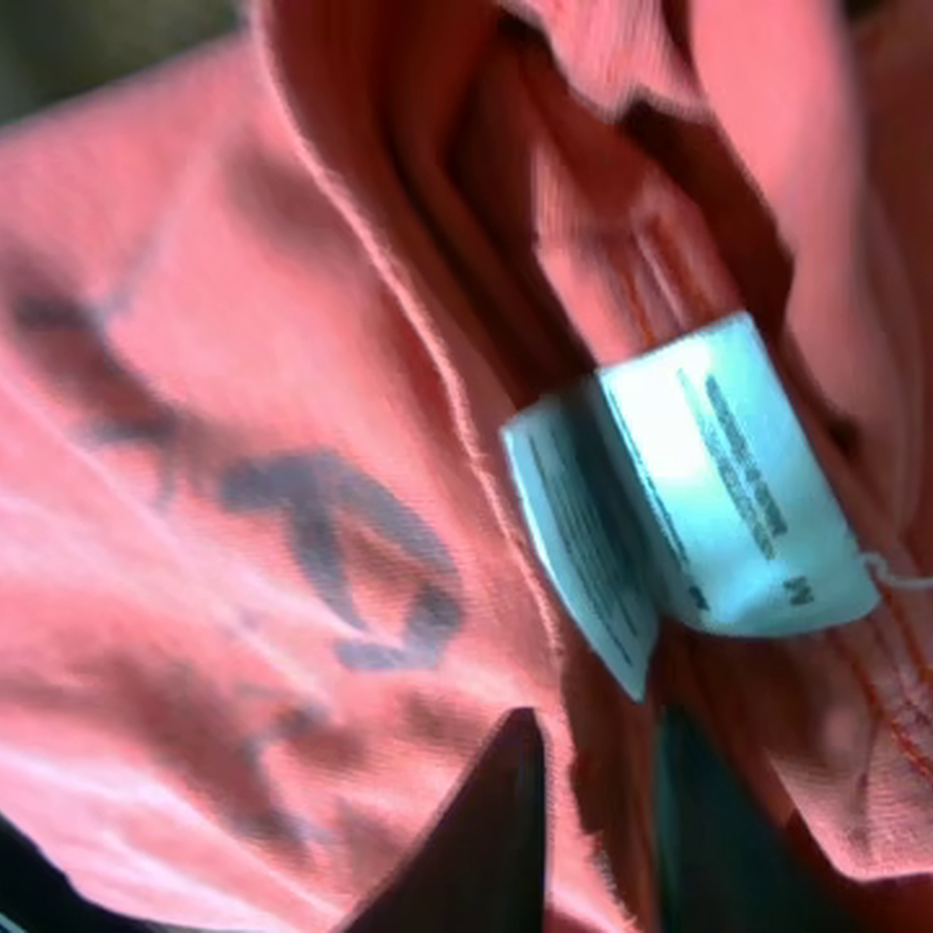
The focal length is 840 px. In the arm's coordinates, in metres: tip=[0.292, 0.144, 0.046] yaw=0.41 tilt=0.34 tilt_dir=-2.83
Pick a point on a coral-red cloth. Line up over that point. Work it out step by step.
Coral-red cloth: at (426, 167)
Spot straight below the gripper: (710, 538)
Error right in the image: about -0.032 m
Error up in the image: about 0.062 m
Image right, in the arm's axes = (cos(yaw), sin(yaw)) = (cos(0.41), sin(0.41)) = (0.917, 0.399)
Image up, in the arm's axes = (-sin(yaw), cos(yaw)) = (-0.399, 0.917)
Move = error right * image right + error up * image up = -0.032 * (0.917, 0.399) + 0.062 * (-0.399, 0.917) = (-0.054, 0.044) m
New position = tip + move = (0.292, 0.144) + (-0.054, 0.044) = (0.238, 0.188) m
Length of the move = sqrt((-0.054)^2 + 0.044^2) = 0.070 m
Lined up already (within 0.02 m)? 0.070 >= 0.02, so no
